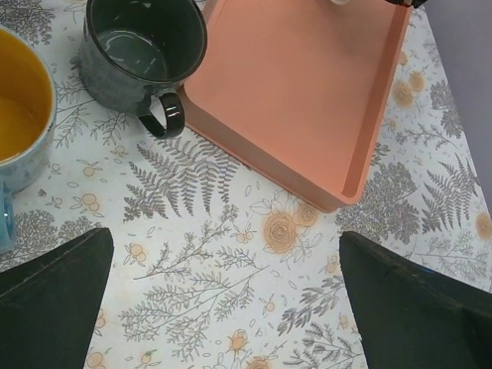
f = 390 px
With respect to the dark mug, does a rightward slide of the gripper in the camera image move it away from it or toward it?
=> away from it
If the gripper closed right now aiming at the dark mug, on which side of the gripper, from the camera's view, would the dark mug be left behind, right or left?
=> left
